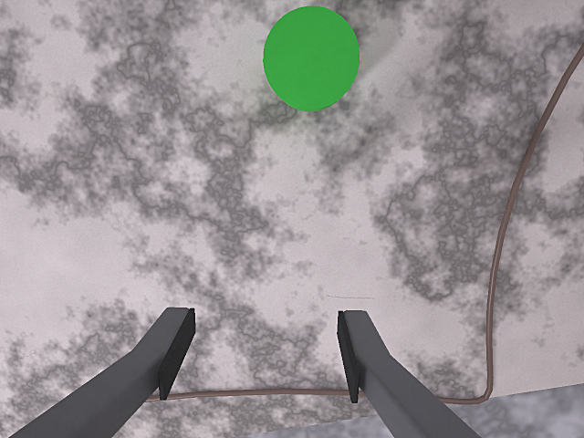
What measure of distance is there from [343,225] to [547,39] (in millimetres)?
124

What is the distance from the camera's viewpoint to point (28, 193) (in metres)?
0.201

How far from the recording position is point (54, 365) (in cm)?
22.4

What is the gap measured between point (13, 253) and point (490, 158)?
0.252 meters

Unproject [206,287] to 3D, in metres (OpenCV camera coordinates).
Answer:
(-0.046, 0.037, 0.209)

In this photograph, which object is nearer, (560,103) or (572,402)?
(560,103)

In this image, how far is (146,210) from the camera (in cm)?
20.0

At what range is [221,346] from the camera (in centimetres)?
21.7

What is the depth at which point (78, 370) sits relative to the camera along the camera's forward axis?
22.4cm

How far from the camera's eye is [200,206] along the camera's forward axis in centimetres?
19.9

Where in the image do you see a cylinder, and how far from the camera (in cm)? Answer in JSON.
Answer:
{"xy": [311, 57], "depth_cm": 15.4}

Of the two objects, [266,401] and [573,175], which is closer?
[573,175]

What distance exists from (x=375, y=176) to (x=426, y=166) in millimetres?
25

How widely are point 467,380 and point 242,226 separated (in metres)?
0.150

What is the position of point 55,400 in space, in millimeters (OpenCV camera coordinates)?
(-140, 107, 230)

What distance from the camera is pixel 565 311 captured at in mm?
203

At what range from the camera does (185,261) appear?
0.206 m
